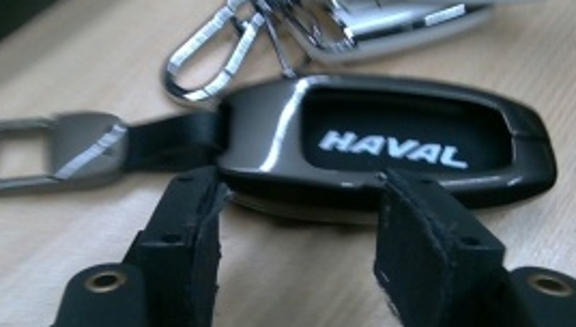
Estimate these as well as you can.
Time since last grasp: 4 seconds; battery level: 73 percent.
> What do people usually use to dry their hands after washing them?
A towel
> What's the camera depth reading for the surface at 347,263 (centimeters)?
Depth: 12.1 cm.
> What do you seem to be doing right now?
Reaching to grasp a key fob
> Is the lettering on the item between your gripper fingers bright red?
No, it's white or silvery.
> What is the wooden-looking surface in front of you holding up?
A key fob and some shiny metal key clips are lying on the wooden-looking surface.
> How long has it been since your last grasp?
It has been 4 seconds since my last grasp.
